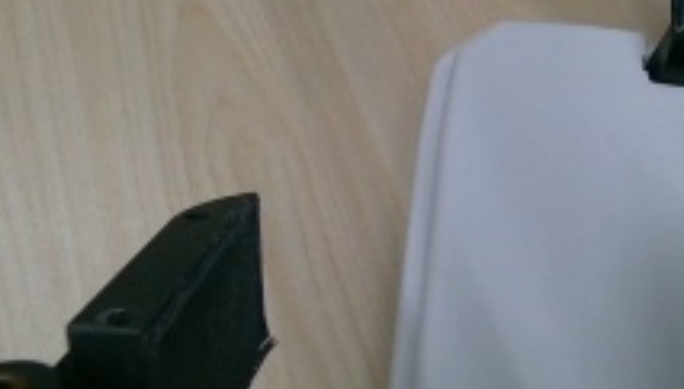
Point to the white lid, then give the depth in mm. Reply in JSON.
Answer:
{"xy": [576, 284], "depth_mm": 155}

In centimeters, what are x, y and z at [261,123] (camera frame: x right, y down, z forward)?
(-2.3, -2.1, 20.8)

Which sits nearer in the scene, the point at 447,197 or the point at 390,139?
the point at 447,197

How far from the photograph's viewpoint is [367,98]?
0.210 meters

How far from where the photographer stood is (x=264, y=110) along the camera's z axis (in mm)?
209

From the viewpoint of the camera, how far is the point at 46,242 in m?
0.195

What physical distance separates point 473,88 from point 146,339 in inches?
5.00

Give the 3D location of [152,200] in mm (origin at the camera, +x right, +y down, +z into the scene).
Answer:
(-51, 2, 199)

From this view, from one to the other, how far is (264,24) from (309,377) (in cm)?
11.0

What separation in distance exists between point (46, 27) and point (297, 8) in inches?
3.02

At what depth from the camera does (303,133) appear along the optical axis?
20.6 cm

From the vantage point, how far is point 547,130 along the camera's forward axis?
0.564ft

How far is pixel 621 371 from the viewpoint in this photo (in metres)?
0.147

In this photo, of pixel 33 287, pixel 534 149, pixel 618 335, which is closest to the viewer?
pixel 618 335

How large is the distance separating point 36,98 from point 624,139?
0.546 ft

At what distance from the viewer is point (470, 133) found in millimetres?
173

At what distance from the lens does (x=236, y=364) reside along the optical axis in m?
0.093

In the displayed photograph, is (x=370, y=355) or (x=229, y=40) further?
(x=229, y=40)
